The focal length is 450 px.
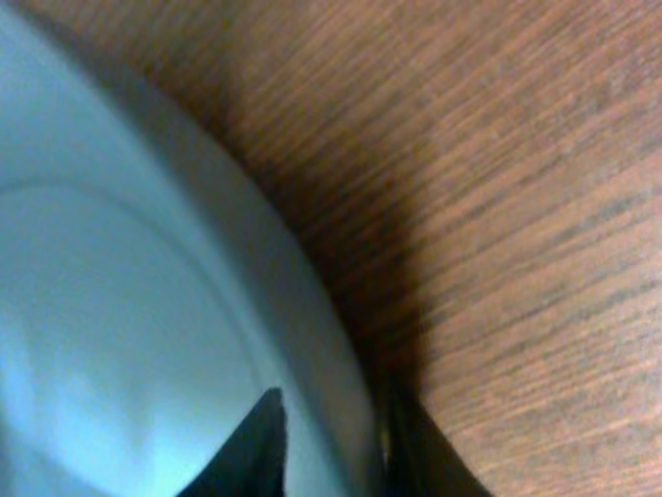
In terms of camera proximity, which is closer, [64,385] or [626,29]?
[626,29]

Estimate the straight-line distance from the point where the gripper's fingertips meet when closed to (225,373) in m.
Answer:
0.025

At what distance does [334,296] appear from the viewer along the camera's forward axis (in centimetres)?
9.6

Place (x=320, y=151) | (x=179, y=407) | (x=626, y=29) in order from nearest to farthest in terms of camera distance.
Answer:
1. (x=626, y=29)
2. (x=320, y=151)
3. (x=179, y=407)

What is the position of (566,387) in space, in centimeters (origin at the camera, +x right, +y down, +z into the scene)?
(4.5, 2.6, 8.5)

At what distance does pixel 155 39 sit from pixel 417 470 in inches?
3.80

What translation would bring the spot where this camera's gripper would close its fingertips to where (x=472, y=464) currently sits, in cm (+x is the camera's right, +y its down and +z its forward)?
(3.1, 1.2, 0.1)

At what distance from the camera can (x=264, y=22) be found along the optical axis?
8.6cm

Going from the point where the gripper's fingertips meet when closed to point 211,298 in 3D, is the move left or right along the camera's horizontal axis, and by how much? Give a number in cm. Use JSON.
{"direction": "left", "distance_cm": 2.5}

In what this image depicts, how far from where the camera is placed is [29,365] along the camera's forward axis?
5.03 inches

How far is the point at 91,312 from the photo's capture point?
4.43 inches

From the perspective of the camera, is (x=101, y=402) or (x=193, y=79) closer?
(x=193, y=79)

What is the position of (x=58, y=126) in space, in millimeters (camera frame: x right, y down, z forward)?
(-61, -27, 98)

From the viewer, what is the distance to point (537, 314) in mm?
83

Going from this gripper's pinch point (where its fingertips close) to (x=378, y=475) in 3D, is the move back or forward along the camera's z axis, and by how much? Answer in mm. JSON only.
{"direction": "back", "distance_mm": 17}

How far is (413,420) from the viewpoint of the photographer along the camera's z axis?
7.8 cm

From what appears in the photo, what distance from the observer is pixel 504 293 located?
85 millimetres

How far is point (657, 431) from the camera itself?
8.2 cm

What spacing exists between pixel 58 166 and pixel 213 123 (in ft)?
0.130

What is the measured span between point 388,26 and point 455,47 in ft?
0.041

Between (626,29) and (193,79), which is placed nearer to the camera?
(626,29)

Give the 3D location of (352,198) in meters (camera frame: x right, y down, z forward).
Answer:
(0.004, -0.010, 0.090)

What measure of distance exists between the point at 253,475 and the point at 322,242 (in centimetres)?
4.6

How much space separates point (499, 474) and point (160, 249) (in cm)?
8.8

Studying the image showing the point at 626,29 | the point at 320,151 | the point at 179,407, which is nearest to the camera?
the point at 626,29

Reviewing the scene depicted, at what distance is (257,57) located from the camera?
89 mm

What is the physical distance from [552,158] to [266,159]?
0.177ft
